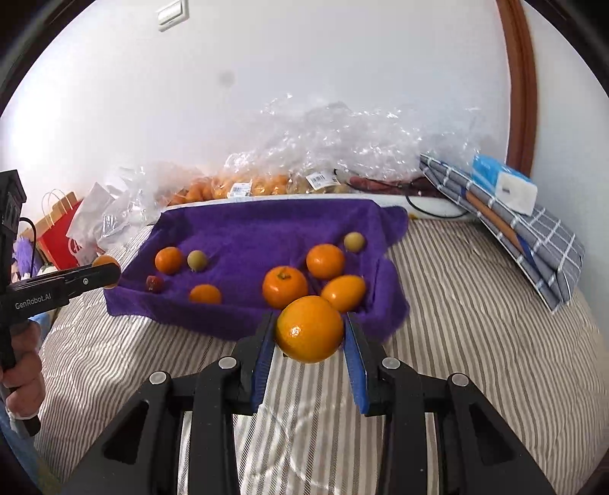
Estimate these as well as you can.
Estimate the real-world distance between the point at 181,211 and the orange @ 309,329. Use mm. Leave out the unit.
373

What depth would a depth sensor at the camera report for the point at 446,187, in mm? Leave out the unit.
302

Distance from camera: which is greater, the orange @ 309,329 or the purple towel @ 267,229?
purple towel

